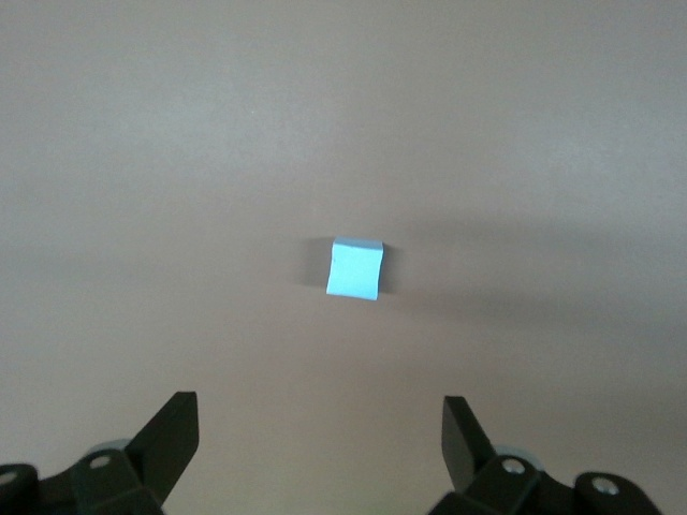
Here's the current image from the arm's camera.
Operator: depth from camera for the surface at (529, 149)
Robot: around 20.0in
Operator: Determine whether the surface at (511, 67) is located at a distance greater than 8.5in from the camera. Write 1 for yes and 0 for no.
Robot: 1
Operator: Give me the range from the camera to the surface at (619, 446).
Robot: around 22.8in
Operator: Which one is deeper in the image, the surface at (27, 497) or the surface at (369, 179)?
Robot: the surface at (369, 179)
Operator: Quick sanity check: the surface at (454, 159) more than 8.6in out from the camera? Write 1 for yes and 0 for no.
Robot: 1
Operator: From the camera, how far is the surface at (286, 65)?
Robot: around 19.6in
